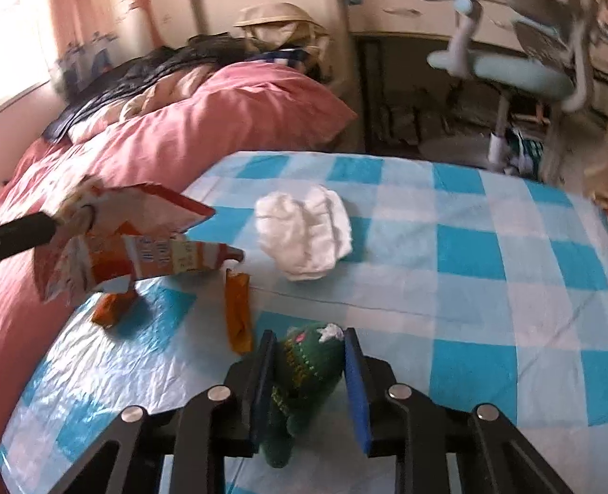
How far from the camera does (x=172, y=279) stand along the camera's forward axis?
228 mm

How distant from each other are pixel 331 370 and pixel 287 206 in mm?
176

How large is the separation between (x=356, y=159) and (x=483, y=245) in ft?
0.600

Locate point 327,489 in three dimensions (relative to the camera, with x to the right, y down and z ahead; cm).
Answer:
(1.1, 11.5, 10.2)

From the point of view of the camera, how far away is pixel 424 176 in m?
0.285

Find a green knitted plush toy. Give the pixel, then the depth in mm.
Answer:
(304, 371), 104 mm

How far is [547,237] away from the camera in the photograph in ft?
0.629

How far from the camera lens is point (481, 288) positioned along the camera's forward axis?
17.3 centimetres

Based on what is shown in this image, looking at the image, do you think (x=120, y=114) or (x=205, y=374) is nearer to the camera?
(x=205, y=374)

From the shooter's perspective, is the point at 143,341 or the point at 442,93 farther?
the point at 442,93

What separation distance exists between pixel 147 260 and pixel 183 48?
1.204m

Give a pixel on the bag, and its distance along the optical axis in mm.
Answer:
(121, 246), 134 mm

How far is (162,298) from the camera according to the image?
21.3 cm

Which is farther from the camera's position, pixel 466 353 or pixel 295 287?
pixel 295 287

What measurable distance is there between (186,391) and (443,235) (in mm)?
221

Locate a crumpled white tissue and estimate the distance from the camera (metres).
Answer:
(304,230), 0.236 metres

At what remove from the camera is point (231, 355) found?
16.8cm

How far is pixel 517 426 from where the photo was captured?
0.100 meters

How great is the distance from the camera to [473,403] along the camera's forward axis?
0.119 m

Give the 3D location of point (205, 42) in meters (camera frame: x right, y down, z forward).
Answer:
(-0.327, -0.686, 0.744)
